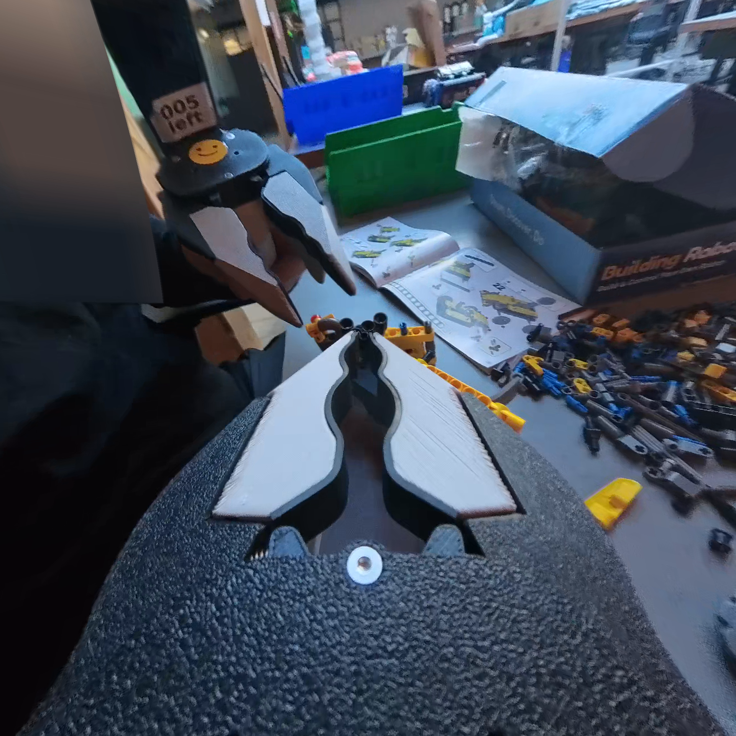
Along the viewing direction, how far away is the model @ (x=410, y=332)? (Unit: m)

approximately 0.211 metres

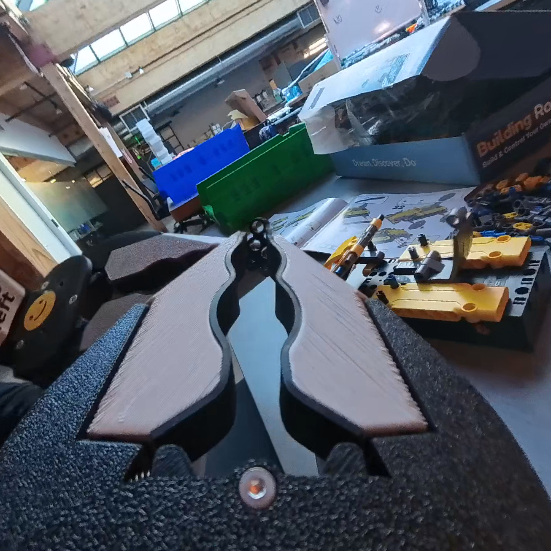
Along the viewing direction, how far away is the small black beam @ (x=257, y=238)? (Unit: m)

approximately 0.138 metres

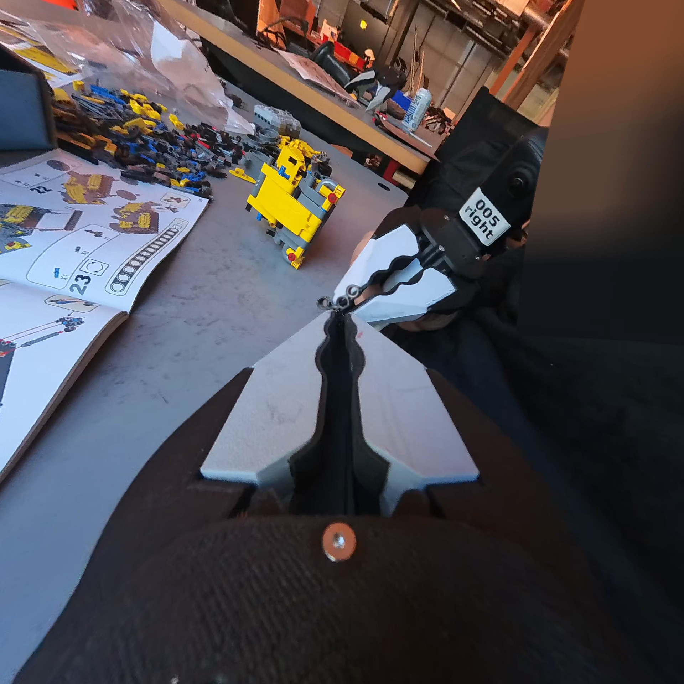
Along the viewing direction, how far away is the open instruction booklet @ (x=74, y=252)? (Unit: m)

approximately 0.179 metres

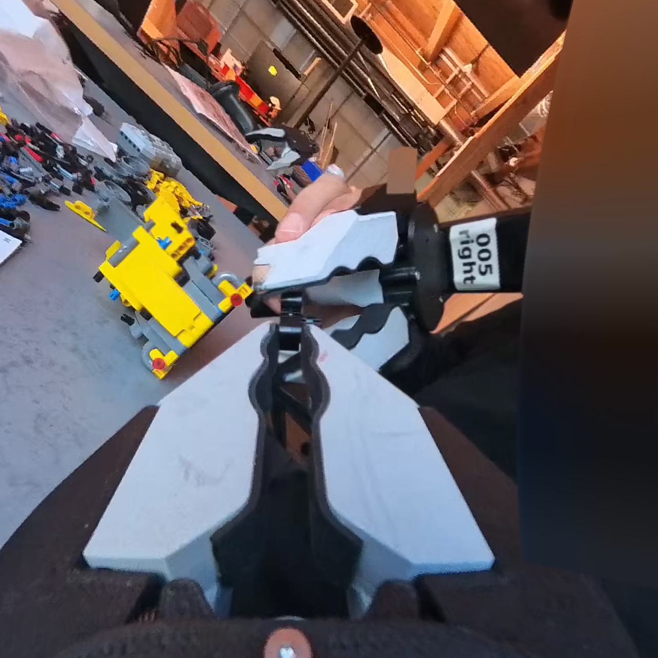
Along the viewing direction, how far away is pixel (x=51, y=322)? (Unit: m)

approximately 0.235 metres

